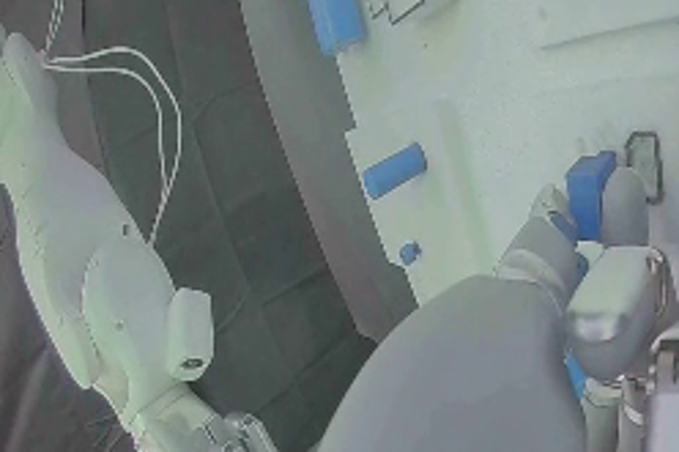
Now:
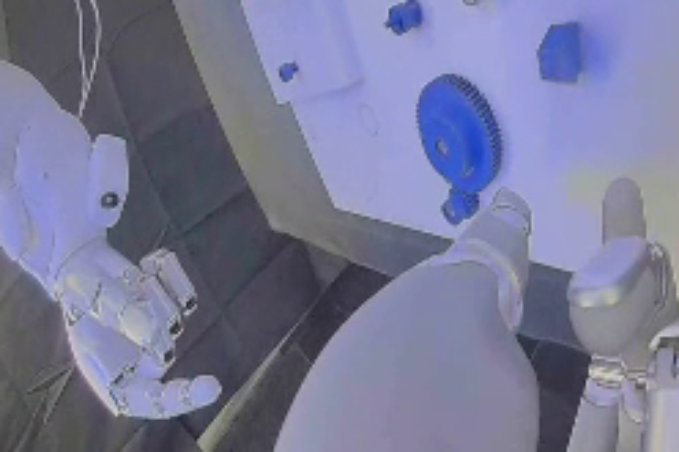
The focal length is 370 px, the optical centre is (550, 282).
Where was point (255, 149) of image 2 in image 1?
[350, 264]
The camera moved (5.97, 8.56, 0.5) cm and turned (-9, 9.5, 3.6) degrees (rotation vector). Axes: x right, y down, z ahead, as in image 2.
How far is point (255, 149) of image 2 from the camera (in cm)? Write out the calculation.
In image 1: (350, 264)
Lens distortion: too large to triangulate
Estimated depth ≈ 44.3 cm
